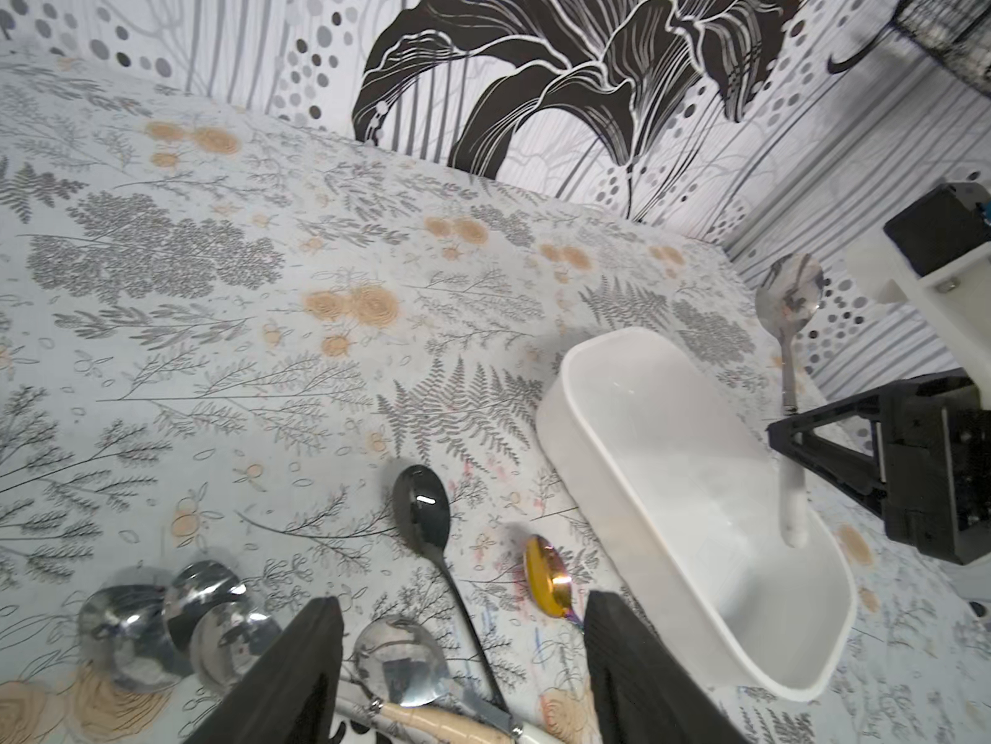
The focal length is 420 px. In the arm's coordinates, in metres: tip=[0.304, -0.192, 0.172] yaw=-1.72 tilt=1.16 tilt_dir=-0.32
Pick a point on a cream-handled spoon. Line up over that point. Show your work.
Cream-handled spoon: pixel (434, 721)
Spot straight below the gripper: (341, 672)
Error right in the image ≈ 0.050 m
Error up in the image ≈ -0.019 m
Image right, in the arm's axes = (cos(yaw), sin(yaw)) = (cos(-1.72), sin(-1.72)) = (-0.149, -0.989)
Image up, in the arm's axes = (-sin(yaw), cos(yaw)) = (0.989, -0.149)
Move = error right × image right + error up × image up = 0.050 × (-0.149, -0.989) + (-0.019) × (0.989, -0.149) = (-0.026, -0.047) m
New position = tip + move = (0.304, -0.192) + (-0.026, -0.047) = (0.278, -0.239) m
Distance to move = √((-0.026)² + (-0.047)²) = 0.054 m
Lined up before the move (within 0.02 m)? 0.054 ≥ 0.02, so no
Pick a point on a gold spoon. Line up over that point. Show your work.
Gold spoon: pixel (548, 576)
Spot straight below the gripper: (341, 672)
Error right in the image ≈ 0.119 m
Error up in the image ≈ 0.050 m
Image right, in the arm's axes = (cos(yaw), sin(yaw)) = (cos(-1.72), sin(-1.72)) = (-0.149, -0.989)
Image up, in the arm's axes = (-sin(yaw), cos(yaw)) = (0.989, -0.149)
Move = error right × image right + error up × image up = 0.119 × (-0.149, -0.989) + 0.050 × (0.989, -0.149) = (0.032, -0.125) m
New position = tip + move = (0.304, -0.192) + (0.032, -0.125) = (0.336, -0.317) m
Distance to move = √(0.032² + (-0.125)²) = 0.129 m
Lined up before the move (within 0.02 m)? 0.129 ≥ 0.02, so no
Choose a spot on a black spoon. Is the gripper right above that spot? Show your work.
Black spoon: pixel (421, 509)
Spot straight below the gripper: (341, 672)
Error right in the image ≈ 0.032 m
Error up in the image ≈ 0.077 m
Image right, in the arm's axes = (cos(yaw), sin(yaw)) = (cos(-1.72), sin(-1.72)) = (-0.149, -0.989)
Image up, in the arm's axes = (-sin(yaw), cos(yaw)) = (0.989, -0.149)
Move = error right × image right + error up × image up = 0.032 × (-0.149, -0.989) + 0.077 × (0.989, -0.149) = (0.071, -0.043) m
New position = tip + move = (0.304, -0.192) + (0.071, -0.043) = (0.375, -0.235) m
Distance to move = √(0.071² + (-0.043)²) = 0.083 m
Lined up (within 0.02 m)? 0.083 ≥ 0.02, so no
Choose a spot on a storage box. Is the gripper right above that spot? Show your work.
Storage box: pixel (659, 452)
Spot straight below the gripper: (341, 672)
Error right in the image ≈ 0.262 m
Error up in the image ≈ 0.166 m
Image right, in the arm's axes = (cos(yaw), sin(yaw)) = (cos(-1.72), sin(-1.72)) = (-0.149, -0.989)
Image up, in the arm's axes = (-sin(yaw), cos(yaw)) = (0.989, -0.149)
Move = error right × image right + error up × image up = 0.262 × (-0.149, -0.989) + 0.166 × (0.989, -0.149) = (0.125, -0.284) m
New position = tip + move = (0.304, -0.192) + (0.125, -0.284) = (0.429, -0.476) m
Distance to move = √(0.125² + (-0.284)²) = 0.310 m
Lined up (within 0.02 m)? 0.310 ≥ 0.02, so no
